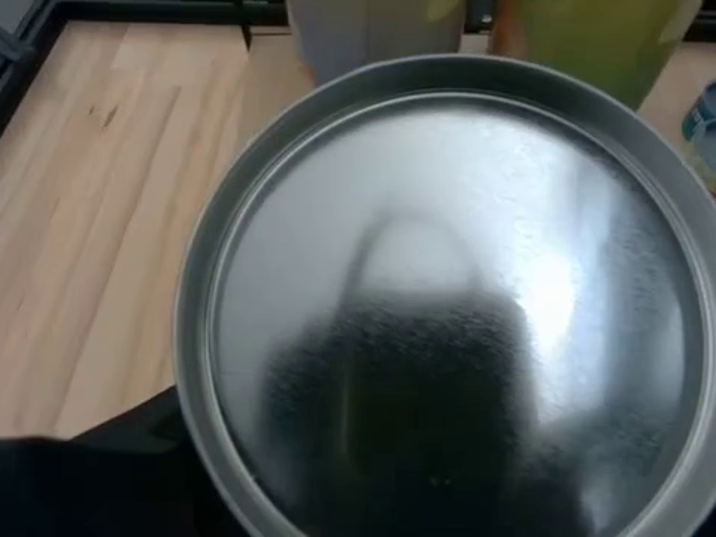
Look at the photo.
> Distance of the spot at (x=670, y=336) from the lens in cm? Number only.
6.7
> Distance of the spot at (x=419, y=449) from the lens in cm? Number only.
6.5
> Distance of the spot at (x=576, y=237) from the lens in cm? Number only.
7.6
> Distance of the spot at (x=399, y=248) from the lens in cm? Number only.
7.8
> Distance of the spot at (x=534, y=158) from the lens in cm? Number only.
8.1
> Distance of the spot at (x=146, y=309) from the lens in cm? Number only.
34.0
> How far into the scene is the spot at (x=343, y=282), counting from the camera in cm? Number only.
7.7
